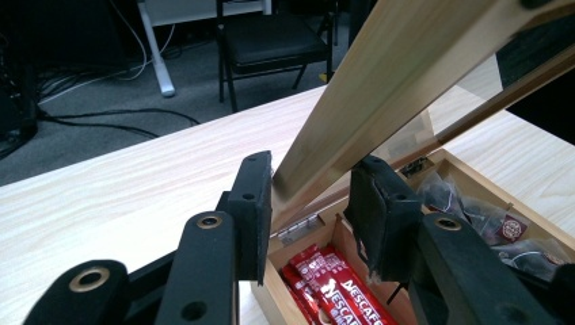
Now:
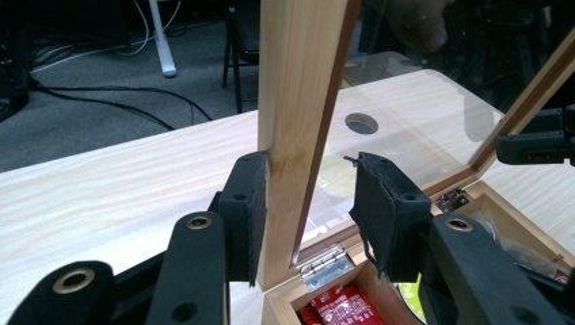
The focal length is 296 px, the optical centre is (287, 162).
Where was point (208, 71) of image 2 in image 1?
[205, 87]
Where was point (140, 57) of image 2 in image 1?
[140, 81]
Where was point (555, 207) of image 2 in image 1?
[524, 173]
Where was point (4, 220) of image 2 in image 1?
[23, 219]
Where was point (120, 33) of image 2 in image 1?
[119, 59]
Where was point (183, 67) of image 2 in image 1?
[181, 86]
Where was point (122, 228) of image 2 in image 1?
[126, 219]
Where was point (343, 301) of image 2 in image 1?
[318, 256]
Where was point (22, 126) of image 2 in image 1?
[32, 154]
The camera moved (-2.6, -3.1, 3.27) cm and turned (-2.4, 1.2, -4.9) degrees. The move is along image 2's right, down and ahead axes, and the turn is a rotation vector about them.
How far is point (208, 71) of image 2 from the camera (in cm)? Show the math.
In image 1: (205, 87)
Lens distortion: small
Corrected for the turn = (205, 87) rotated by (2.4, -1.2, 4.9) degrees = (205, 66)
Disparity in y = 66 - 71 = -5 px, too small to triangulate
Depth ≈ 163.9 cm
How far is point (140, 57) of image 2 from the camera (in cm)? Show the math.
In image 1: (140, 81)
Lens distortion: small
Corrected for the turn = (140, 81) rotated by (2.4, -1.2, 4.9) degrees = (138, 54)
Disparity in y = 54 - 57 = -3 px, too small to triangulate
Depth ≈ 165.9 cm
